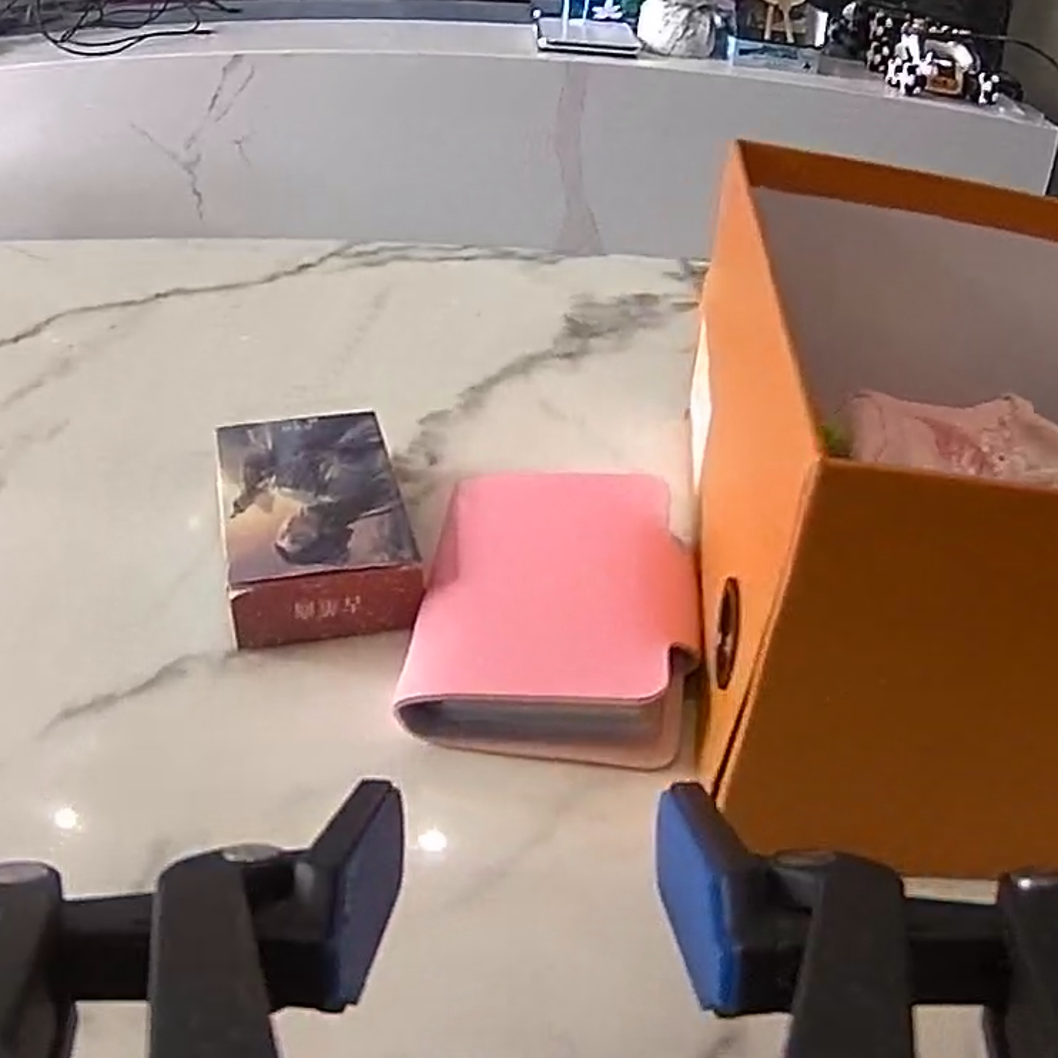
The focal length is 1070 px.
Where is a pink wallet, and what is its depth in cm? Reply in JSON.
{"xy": [558, 612], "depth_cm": 29.2}
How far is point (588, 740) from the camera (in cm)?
27.7
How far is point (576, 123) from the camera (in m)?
1.445
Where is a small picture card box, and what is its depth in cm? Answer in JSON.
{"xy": [321, 548], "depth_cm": 30.3}
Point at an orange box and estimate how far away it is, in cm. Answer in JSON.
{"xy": [954, 676], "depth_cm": 21.0}
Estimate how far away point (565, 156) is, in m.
1.474
